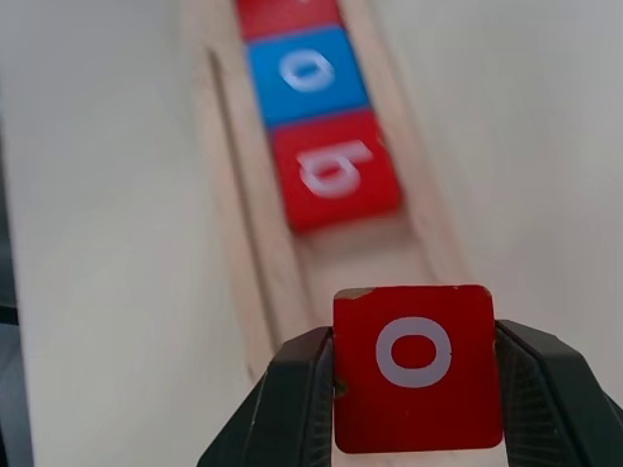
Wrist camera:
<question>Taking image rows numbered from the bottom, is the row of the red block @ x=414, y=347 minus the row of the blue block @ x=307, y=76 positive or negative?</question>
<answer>negative</answer>
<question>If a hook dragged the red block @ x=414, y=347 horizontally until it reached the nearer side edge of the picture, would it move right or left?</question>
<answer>right</answer>
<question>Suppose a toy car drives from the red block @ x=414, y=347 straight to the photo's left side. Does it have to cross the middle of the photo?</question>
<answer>yes</answer>
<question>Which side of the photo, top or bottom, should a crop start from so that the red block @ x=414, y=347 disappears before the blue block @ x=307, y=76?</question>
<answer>bottom</answer>
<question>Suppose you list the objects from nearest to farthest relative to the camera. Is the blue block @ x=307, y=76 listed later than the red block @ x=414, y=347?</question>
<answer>yes</answer>
